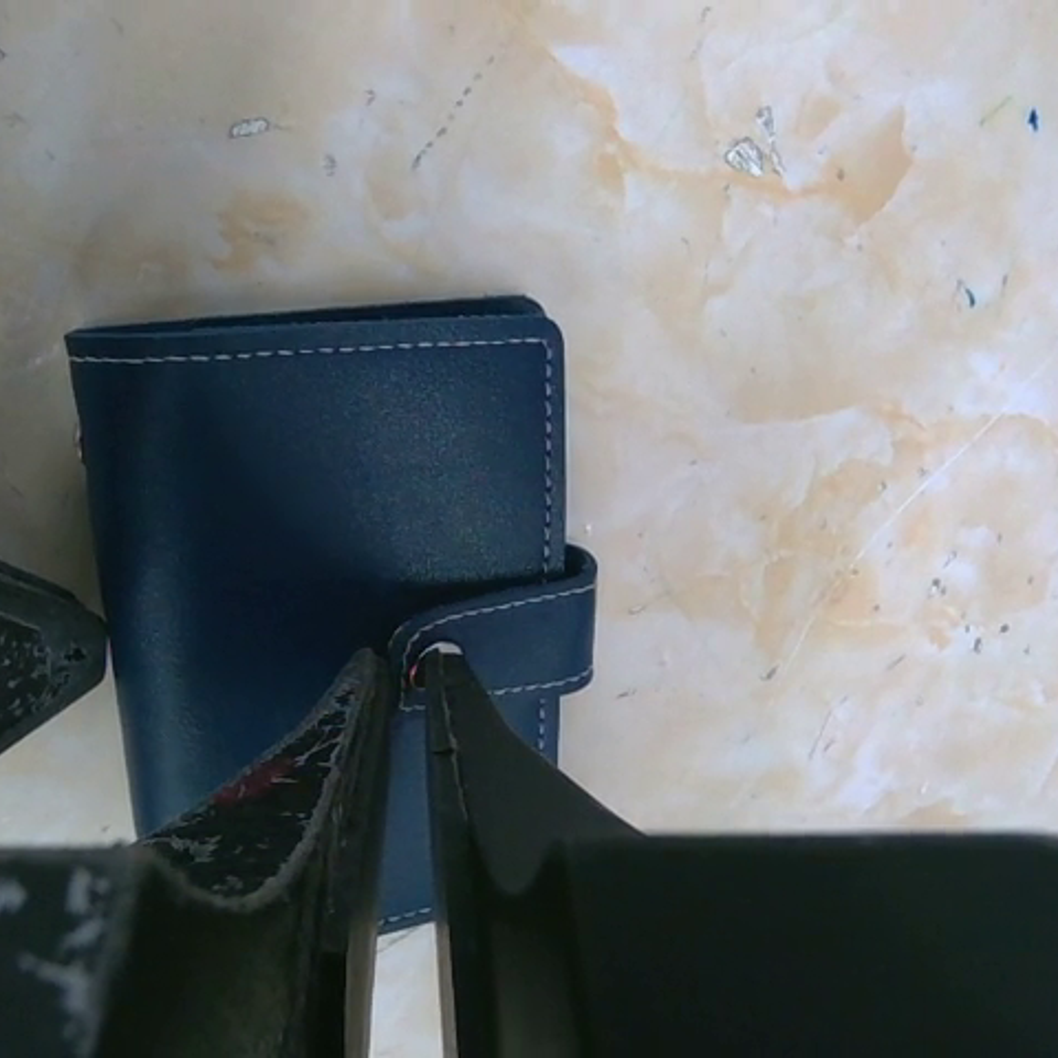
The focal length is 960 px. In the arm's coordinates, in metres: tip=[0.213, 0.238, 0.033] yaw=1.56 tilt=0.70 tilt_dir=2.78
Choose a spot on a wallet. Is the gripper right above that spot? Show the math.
Wallet: pixel (327, 446)
Spot straight below the gripper: (377, 626)
Error right in the picture ≈ -0.012 m
Error up in the picture ≈ 0.035 m
Picture right, in the arm's axes = (cos(yaw), sin(yaw)) = (cos(1.56), sin(1.56)) = (0.011, 1.000)
Picture up, in the arm's axes = (-sin(yaw), cos(yaw)) = (-1.000, 0.011)
Move = error right × picture right + error up × picture up = -0.012 × (0.011, 1.000) + 0.035 × (-1.000, 0.011) = (-0.035, -0.012) m
Target = tip + move = (0.213, 0.238) + (-0.035, -0.012) = (0.178, 0.226) m
Distance to move = √((-0.035)² + (-0.012)²) = 0.037 m
Lined up (within 0.02 m)? 0.037 ≥ 0.02, so no
